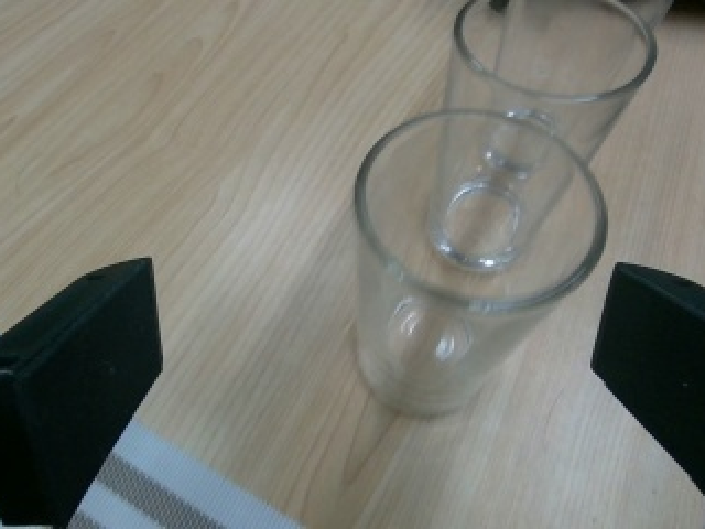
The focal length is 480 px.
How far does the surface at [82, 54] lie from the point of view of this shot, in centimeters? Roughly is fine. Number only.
32
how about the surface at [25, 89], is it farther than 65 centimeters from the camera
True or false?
False.
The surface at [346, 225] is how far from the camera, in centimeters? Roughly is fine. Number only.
25
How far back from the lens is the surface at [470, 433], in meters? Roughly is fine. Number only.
0.20
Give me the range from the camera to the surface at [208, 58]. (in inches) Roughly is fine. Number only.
13
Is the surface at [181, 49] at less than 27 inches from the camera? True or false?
True.
